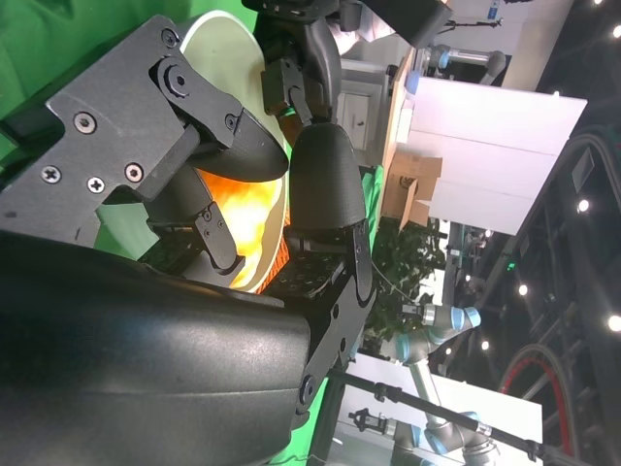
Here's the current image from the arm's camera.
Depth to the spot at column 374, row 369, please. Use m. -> 1.88 m.
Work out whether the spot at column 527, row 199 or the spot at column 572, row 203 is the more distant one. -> The spot at column 572, row 203.
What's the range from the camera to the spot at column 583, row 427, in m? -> 3.32 m.
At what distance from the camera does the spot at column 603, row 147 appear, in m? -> 3.76 m.
